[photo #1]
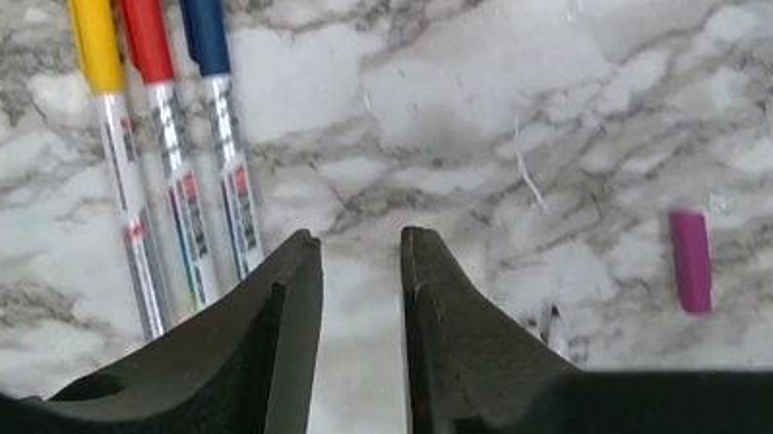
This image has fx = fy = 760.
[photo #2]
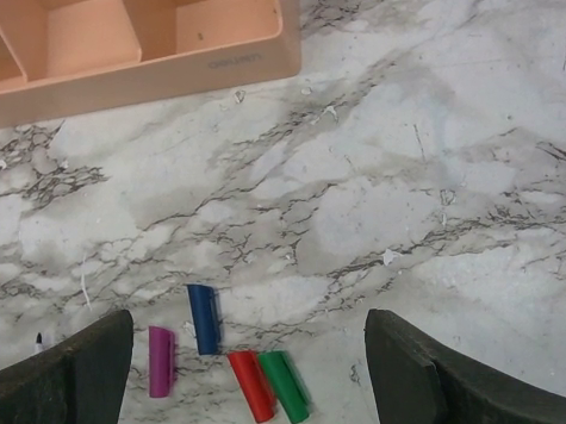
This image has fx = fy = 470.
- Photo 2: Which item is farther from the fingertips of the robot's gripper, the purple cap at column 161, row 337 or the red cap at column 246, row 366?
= purple cap
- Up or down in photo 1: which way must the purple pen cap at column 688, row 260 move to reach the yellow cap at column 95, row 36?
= up
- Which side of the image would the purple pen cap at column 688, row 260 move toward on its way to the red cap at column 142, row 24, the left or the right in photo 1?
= left
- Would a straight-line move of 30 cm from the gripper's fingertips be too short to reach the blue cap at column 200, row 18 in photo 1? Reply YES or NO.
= NO
